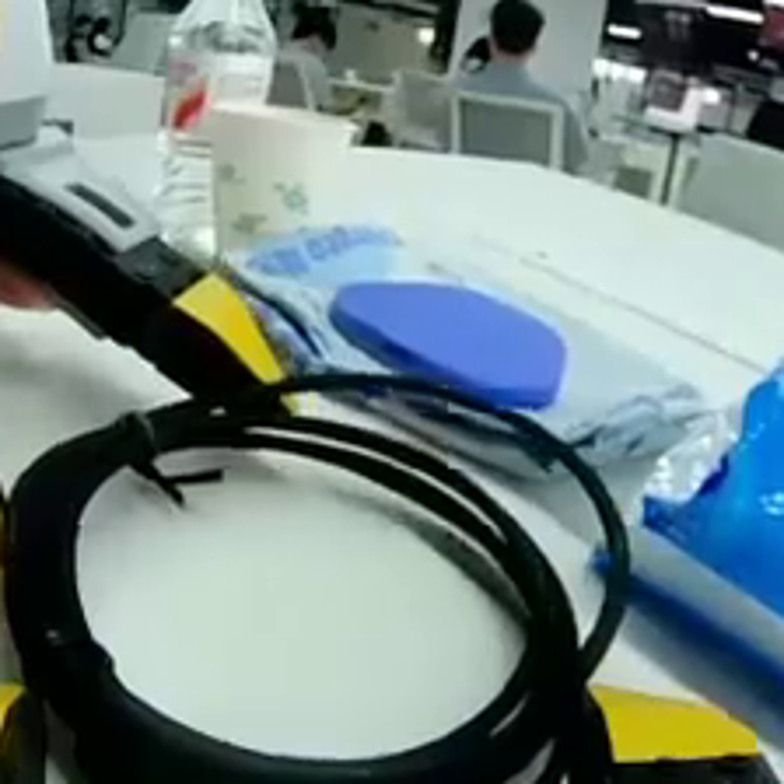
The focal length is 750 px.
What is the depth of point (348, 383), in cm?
22.5
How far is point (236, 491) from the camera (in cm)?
20.2
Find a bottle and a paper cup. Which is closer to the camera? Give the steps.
Bottle: pixel (218, 61), depth ≈ 38.5 cm
Paper cup: pixel (274, 155), depth ≈ 34.8 cm
Comparison: 34.8 < 38.5
Answer: paper cup
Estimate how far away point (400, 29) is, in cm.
509.0
